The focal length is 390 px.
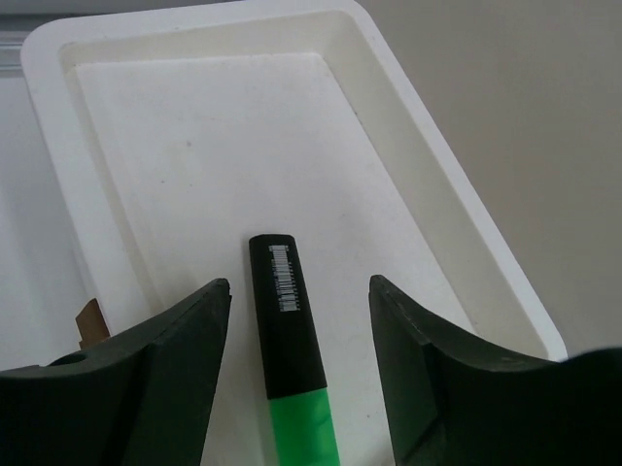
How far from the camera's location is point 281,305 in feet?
0.558

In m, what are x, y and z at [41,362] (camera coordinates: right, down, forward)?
(-0.237, 0.111, 0.332)

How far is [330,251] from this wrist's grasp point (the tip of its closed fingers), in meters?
0.063

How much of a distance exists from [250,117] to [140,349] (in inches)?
6.60

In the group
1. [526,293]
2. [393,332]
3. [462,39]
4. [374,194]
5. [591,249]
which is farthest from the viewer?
[462,39]

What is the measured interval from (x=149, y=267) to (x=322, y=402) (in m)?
0.094

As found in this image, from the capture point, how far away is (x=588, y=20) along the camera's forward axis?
10.44 inches

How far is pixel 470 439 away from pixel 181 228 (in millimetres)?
152

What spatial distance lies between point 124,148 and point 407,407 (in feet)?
0.547

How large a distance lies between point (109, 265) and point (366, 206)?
14.2 centimetres

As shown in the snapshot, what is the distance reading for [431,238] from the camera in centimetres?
23.6

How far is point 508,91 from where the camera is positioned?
0.320m

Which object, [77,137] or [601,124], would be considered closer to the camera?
[77,137]

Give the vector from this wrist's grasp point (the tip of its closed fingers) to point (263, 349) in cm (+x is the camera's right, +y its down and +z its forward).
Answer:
(-1.6, 3.0, 1.6)

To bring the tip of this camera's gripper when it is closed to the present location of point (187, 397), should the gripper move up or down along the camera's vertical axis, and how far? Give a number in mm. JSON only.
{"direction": "down", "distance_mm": 22}

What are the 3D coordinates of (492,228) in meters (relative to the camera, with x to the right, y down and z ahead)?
(0.102, -0.004, 0.218)

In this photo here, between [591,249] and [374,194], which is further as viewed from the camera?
[591,249]

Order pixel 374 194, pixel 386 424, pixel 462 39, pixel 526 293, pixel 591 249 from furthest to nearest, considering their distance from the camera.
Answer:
pixel 462 39 → pixel 591 249 → pixel 374 194 → pixel 526 293 → pixel 386 424

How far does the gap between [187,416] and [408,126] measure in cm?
19.4

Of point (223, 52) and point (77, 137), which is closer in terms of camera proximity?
point (77, 137)

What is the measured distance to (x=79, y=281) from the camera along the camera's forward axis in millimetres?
368

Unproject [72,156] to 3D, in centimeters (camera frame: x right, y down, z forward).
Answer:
(-10.1, -3.3, 15.9)

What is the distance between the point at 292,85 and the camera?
0.244 m

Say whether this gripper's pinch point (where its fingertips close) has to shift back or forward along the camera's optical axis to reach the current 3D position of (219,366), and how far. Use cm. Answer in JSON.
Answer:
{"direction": "back", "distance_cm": 1.9}

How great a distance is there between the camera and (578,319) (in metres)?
0.324

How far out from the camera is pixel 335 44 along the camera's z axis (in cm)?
25.1

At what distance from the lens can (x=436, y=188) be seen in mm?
225
